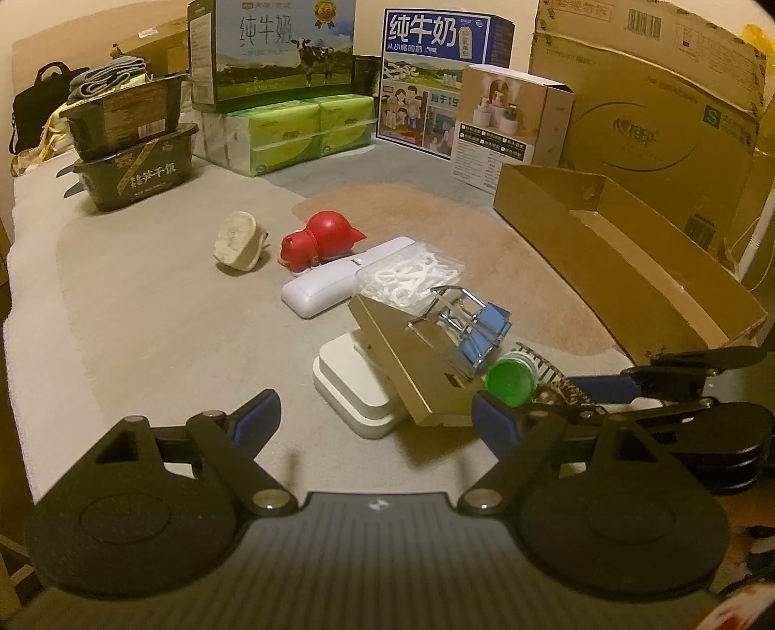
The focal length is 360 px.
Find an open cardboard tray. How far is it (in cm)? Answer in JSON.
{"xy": [630, 271], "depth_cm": 24.4}
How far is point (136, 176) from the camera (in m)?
0.40
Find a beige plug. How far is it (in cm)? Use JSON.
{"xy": [237, 243], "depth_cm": 29.2}
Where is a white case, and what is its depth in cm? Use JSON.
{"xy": [329, 285], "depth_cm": 27.4}
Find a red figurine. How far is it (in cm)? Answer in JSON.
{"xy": [317, 243], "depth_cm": 30.1}
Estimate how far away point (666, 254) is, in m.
0.37
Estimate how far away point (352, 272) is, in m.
0.29
